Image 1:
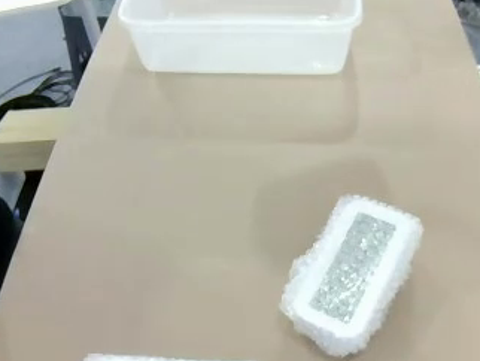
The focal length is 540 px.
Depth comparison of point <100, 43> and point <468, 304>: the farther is point <100, 43>.
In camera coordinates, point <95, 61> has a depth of 0.823 meters.
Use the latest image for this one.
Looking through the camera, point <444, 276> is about 0.542 meters away.
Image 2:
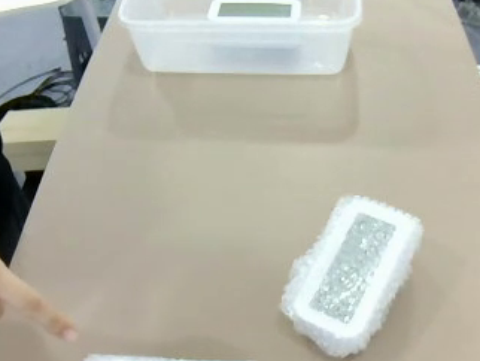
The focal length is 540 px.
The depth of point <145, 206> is 0.624 meters.
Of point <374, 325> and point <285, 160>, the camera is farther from point <285, 160>.
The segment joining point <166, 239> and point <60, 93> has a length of 1.786 meters.
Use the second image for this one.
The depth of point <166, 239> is 0.592 meters.
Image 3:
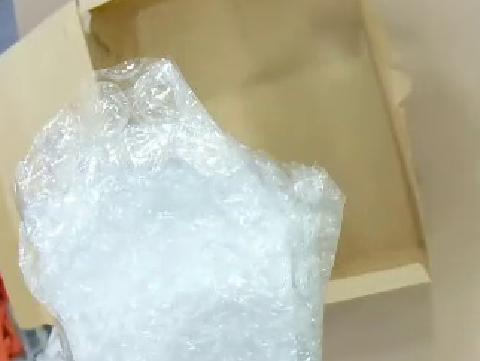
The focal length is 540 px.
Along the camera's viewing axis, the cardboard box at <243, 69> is 0.420 meters out.
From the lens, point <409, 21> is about 0.385 meters away.
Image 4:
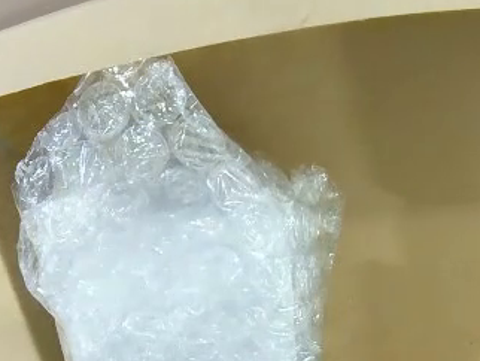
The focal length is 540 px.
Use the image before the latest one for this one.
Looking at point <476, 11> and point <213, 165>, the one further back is point <476, 11>.
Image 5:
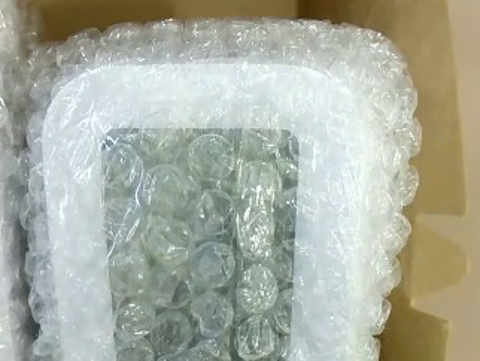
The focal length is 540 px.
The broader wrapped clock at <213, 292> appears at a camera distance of 0.103 meters.
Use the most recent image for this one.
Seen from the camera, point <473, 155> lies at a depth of 0.236 meters.
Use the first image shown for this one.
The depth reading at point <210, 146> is 0.679 meters.
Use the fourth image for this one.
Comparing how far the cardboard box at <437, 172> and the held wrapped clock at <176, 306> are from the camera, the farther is the cardboard box.
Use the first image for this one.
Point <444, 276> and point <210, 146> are 0.321 meters apart.
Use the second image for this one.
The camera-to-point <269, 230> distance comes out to 0.593 meters.
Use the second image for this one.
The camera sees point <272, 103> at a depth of 0.725 meters.
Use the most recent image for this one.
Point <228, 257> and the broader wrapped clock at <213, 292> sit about 0.008 meters from each other.
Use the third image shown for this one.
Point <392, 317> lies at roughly 0.415 meters from the camera.
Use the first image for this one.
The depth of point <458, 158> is 0.648 meters.
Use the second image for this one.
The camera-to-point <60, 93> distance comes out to 2.187 meters.
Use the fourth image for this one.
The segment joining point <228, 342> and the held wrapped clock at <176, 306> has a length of 0.013 meters.
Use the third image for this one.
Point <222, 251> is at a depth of 0.101 meters.
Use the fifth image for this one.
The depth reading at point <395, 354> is 0.153 meters.
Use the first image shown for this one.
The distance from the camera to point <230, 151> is 0.672 meters.
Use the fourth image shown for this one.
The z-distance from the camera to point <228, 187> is 0.099 meters.
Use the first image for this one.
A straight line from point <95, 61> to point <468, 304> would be 0.637 meters long.
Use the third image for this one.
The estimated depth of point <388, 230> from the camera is 0.408 meters.
